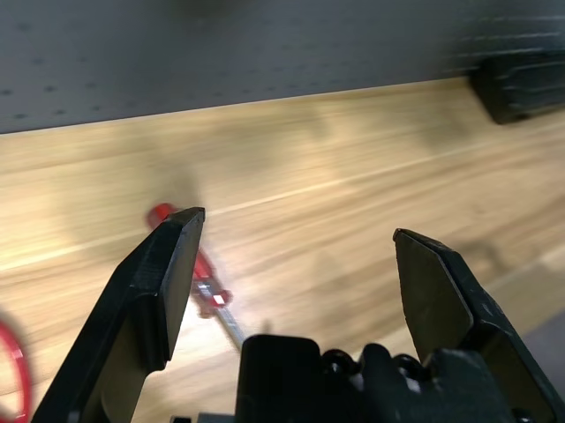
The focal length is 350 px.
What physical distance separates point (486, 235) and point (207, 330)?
284mm

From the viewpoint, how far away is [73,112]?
0.844 feet

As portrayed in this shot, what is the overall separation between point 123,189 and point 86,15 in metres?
0.123

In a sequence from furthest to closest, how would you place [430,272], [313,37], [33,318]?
[313,37] → [33,318] → [430,272]

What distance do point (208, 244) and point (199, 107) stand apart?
127 millimetres

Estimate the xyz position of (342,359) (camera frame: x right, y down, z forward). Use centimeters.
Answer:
(1.2, 2.8, 6.6)

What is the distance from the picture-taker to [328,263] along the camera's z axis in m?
0.289

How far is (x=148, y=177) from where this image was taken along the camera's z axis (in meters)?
0.284

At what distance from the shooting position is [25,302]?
0.747ft

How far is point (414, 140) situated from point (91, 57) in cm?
30.8

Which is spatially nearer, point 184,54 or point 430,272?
point 430,272

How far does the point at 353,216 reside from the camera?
0.315m

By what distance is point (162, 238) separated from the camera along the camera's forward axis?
0.095 metres

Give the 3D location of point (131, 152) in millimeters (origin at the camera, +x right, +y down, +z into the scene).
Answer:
(-123, -51, 290)

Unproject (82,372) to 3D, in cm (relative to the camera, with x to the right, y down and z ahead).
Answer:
(-3.4, 2.8, 6.0)

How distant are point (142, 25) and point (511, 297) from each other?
377mm

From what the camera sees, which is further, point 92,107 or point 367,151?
point 367,151

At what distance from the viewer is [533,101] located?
0.408 m

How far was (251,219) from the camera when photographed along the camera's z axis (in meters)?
0.290

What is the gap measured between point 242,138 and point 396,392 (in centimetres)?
28.8

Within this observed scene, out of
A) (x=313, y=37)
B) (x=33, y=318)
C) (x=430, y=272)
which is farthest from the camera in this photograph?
(x=313, y=37)

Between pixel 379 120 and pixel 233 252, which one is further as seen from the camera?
pixel 379 120

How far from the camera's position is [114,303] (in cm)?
7.4
